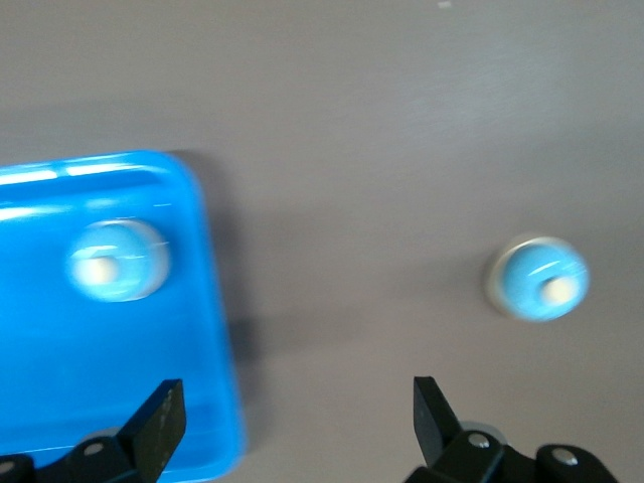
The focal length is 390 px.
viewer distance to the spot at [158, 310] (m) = 0.314
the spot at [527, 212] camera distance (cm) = 30.1
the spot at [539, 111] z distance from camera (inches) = 11.3
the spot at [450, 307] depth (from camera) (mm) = 315
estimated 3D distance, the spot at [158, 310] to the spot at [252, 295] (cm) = 7.7
